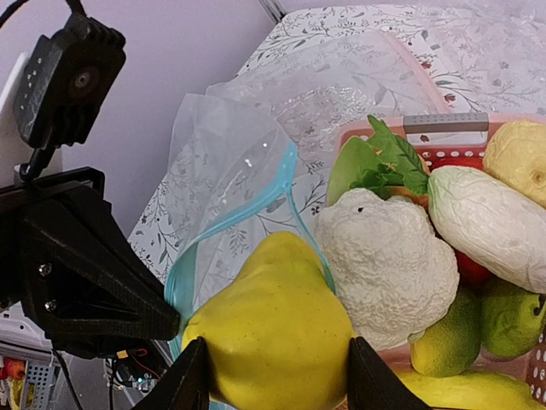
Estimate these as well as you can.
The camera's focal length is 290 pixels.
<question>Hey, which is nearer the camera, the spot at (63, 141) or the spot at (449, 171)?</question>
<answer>the spot at (63, 141)</answer>
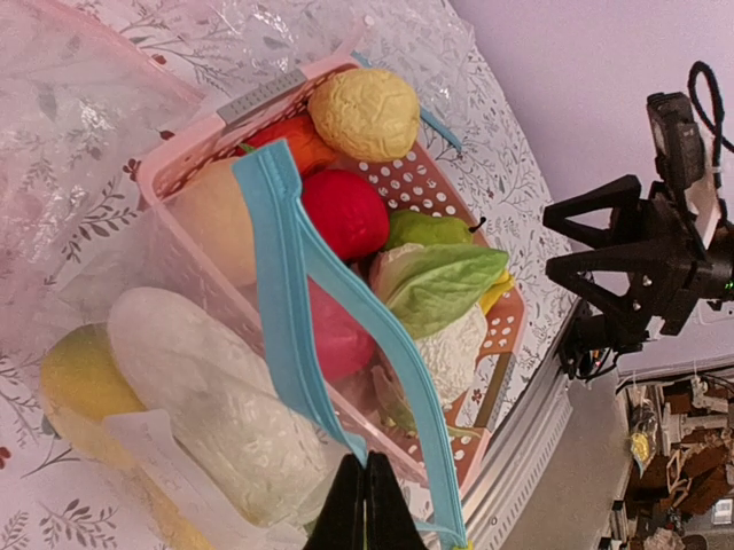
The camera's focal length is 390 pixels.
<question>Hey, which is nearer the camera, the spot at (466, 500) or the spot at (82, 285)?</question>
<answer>the spot at (82, 285)</answer>
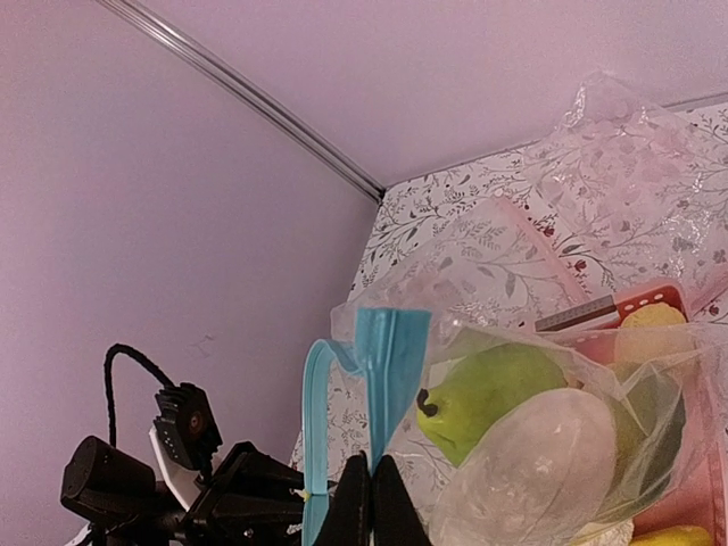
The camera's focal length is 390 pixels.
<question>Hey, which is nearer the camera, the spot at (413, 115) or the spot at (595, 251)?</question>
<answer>the spot at (595, 251)</answer>
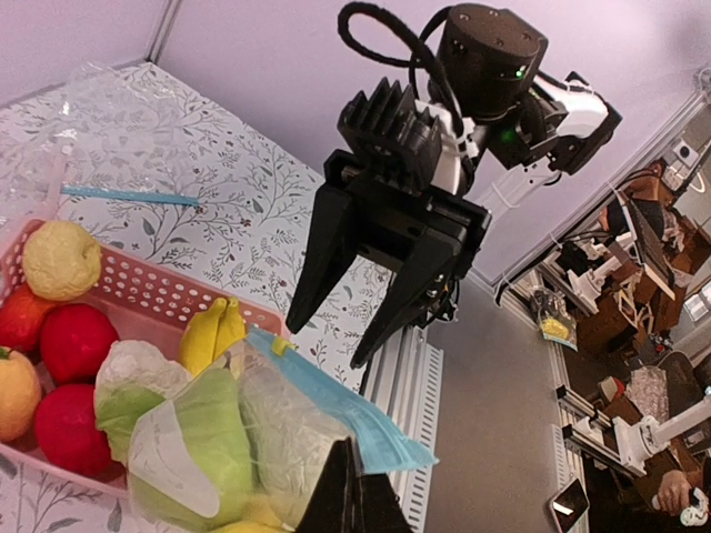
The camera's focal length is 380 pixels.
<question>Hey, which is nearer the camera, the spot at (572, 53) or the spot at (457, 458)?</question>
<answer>the spot at (457, 458)</answer>
